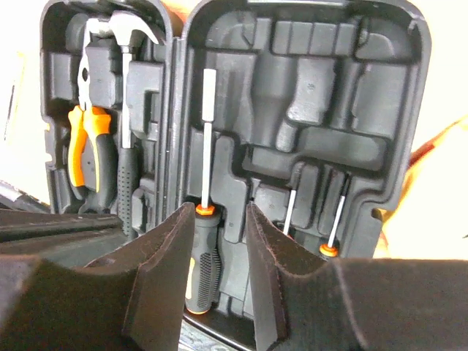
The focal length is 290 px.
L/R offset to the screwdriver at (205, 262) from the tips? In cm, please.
Just about 1.4 centimeters to the left.
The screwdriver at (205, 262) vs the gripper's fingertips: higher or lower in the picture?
The screwdriver at (205, 262) is lower in the picture.
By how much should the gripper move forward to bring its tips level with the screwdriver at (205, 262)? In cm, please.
About 0.9 centimeters along the axis.
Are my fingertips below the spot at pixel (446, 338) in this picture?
No.
